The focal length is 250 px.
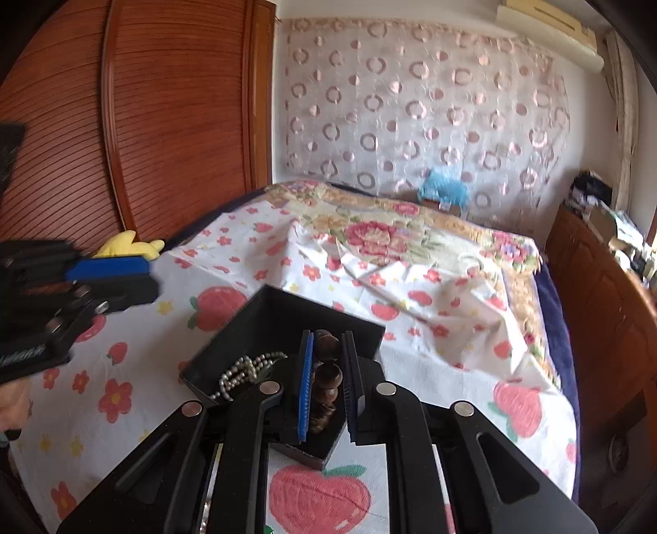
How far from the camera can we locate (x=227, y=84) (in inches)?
32.97

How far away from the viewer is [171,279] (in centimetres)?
34.2

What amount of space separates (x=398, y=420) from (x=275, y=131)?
2394 mm

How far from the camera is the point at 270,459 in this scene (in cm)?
16.7

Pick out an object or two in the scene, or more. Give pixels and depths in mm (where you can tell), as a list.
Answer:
- pearl string (241, 369)
- box (286, 311): 250 mm

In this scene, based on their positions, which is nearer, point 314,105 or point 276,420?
point 276,420

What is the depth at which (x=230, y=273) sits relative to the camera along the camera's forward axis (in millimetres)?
670

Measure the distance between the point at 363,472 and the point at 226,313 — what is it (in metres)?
0.235

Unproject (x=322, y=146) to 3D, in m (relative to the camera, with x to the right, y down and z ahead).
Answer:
(-0.043, -1.090, 1.924)

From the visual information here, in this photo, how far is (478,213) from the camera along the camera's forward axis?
5.448 ft

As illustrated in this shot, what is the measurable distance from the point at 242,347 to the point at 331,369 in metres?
0.145

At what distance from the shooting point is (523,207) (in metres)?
1.446

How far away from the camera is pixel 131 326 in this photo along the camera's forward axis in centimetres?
26.2

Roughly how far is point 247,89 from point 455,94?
138.6 cm

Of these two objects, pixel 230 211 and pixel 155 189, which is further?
pixel 230 211

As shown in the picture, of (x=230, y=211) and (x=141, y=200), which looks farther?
(x=230, y=211)

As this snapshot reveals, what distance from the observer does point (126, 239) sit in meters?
0.507

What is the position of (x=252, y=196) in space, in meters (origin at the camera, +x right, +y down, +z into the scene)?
(-0.371, -0.399, 1.173)
